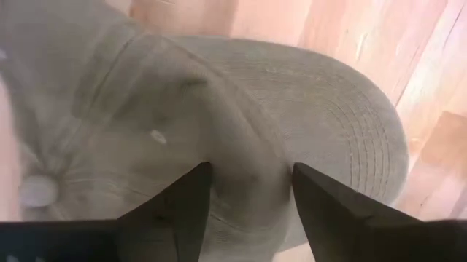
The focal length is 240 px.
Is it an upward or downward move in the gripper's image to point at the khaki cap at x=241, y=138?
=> up
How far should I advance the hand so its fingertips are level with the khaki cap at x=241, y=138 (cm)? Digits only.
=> 1.7
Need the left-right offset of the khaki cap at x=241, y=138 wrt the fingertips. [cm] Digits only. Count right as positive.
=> -0.6
